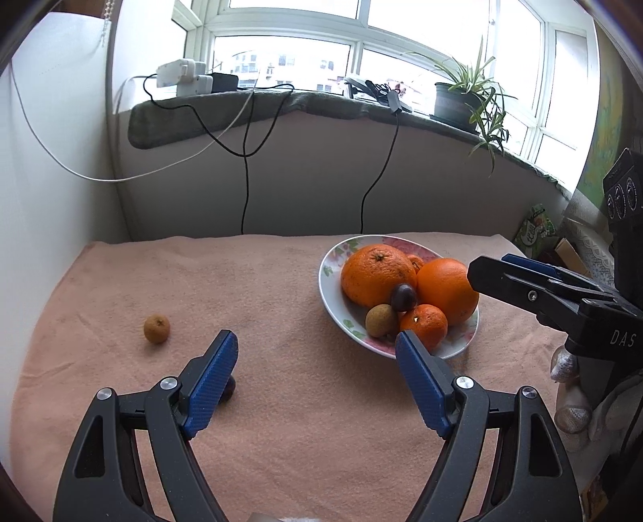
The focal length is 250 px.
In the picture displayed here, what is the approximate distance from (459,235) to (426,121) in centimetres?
23.9

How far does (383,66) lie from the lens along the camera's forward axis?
900 mm

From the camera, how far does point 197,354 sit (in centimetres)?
18.6

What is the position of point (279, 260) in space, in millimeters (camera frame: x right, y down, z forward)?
(-45, -8, 295)

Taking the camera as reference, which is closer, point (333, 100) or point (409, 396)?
point (409, 396)

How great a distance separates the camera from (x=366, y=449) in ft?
0.460

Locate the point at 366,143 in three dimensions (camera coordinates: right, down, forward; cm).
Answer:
(9.2, -22.7, 40.9)

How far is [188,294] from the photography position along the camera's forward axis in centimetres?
23.6

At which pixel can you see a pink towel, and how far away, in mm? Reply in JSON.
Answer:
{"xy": [305, 401], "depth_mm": 170}

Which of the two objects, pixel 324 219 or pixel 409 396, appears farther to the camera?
pixel 324 219

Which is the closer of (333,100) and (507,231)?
(333,100)

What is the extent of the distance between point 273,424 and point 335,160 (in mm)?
411

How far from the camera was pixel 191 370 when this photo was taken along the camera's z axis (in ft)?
0.256

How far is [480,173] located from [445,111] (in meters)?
0.182

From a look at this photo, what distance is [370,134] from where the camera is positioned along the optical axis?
400mm

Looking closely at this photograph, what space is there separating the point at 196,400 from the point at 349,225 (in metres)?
0.476

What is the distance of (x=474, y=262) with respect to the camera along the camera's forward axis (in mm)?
109

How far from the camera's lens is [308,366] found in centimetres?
19.5
